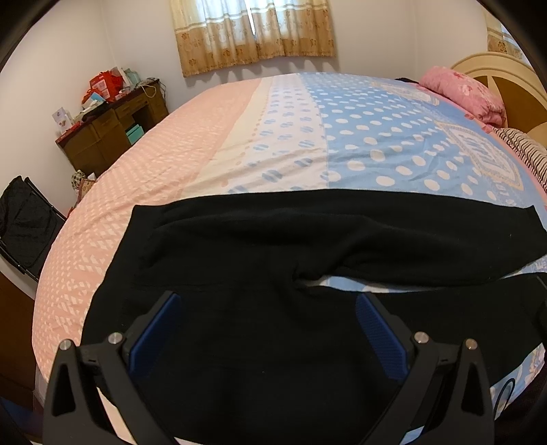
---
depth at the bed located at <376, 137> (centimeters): 36.8
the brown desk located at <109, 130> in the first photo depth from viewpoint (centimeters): 117.7
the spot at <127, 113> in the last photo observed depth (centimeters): 133.6
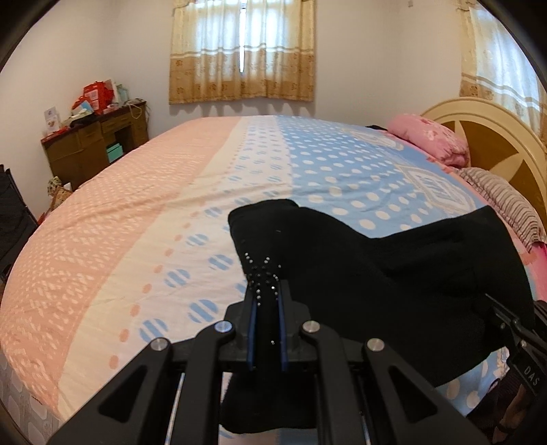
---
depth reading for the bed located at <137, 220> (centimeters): 31.2
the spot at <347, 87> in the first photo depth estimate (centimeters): 69.2
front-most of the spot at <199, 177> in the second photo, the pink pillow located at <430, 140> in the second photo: spot at <199, 177> in the second photo
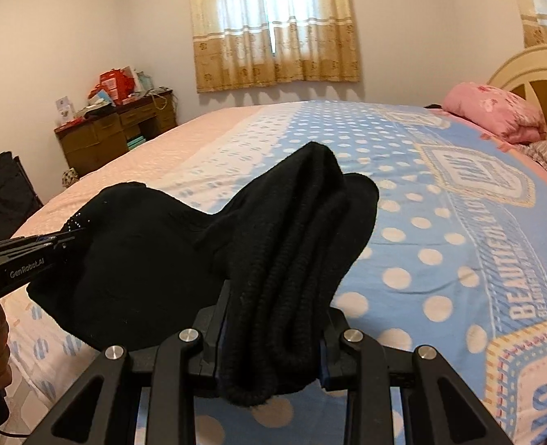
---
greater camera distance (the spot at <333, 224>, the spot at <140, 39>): spot at <140, 39>
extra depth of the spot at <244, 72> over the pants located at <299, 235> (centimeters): 189.3
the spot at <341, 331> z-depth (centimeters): 7.8
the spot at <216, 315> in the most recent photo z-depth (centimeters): 8.5
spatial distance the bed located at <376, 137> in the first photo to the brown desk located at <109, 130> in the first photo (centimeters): 181.2
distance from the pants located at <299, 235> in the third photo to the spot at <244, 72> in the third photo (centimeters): 235.2
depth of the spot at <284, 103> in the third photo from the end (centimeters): 58.0
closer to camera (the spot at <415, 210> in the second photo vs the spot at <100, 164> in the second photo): spot at <415, 210> in the second photo
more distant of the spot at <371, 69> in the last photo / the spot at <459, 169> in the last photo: spot at <371, 69> in the last photo
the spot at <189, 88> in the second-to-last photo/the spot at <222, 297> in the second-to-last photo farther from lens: spot at <189, 88> in the second-to-last photo
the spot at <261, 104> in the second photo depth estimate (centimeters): 191.1
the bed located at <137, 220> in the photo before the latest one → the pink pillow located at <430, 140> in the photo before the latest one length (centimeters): 139.0
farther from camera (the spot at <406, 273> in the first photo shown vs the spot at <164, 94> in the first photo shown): spot at <164, 94> in the first photo shown
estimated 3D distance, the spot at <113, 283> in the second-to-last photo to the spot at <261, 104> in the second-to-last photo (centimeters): 223.2
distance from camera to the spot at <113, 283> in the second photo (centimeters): 20.4
